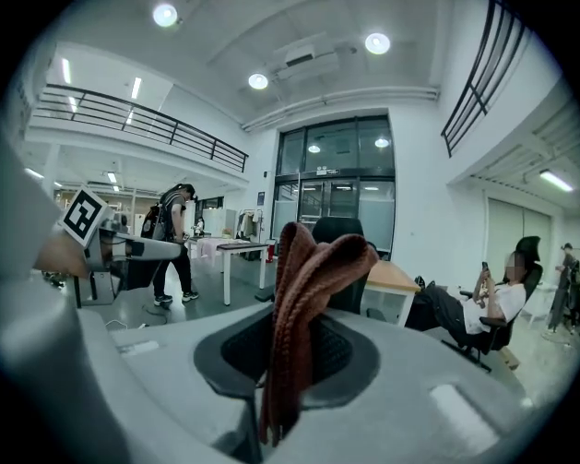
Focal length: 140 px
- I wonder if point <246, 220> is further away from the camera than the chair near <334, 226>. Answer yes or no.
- yes
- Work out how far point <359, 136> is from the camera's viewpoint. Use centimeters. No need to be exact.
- 318 cm.
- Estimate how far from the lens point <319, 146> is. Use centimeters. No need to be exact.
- 375 cm, roughly.
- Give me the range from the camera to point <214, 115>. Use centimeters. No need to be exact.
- 325 cm from the camera.
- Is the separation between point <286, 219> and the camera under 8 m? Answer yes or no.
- yes
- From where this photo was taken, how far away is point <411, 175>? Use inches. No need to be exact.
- About 93 in.
